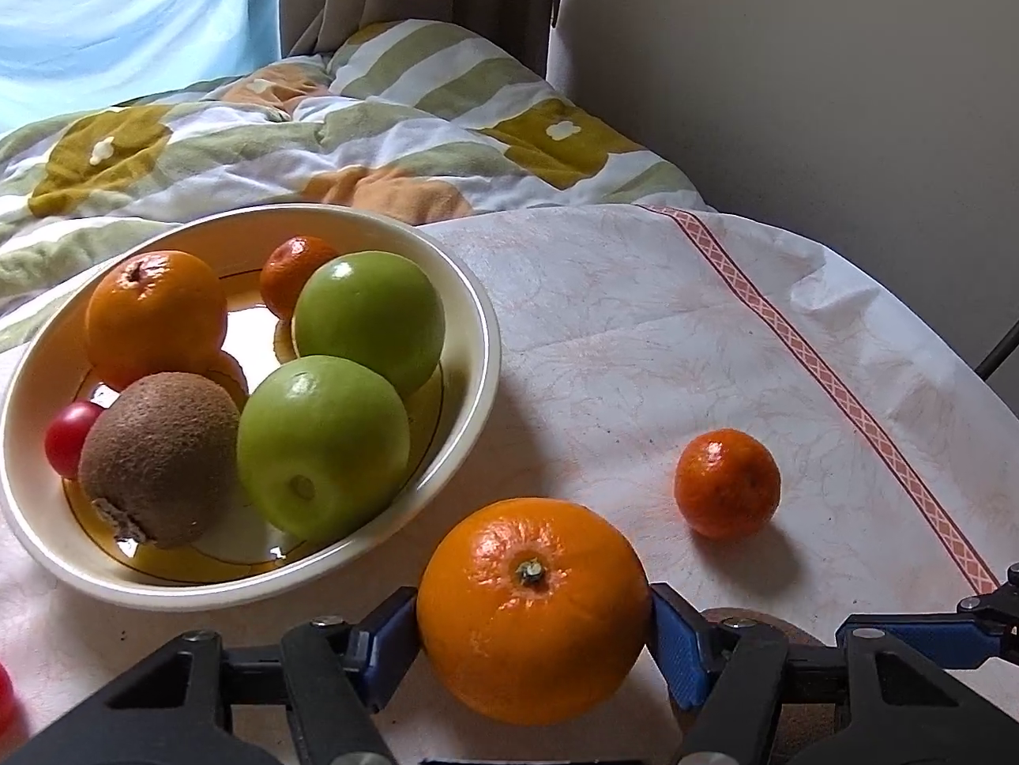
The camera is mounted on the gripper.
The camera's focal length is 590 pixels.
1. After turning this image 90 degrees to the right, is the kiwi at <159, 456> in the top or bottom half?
top
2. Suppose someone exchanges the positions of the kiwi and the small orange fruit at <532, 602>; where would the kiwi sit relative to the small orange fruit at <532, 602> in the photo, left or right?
right
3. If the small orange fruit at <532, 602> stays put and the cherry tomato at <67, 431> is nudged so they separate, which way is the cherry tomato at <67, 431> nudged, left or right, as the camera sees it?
left
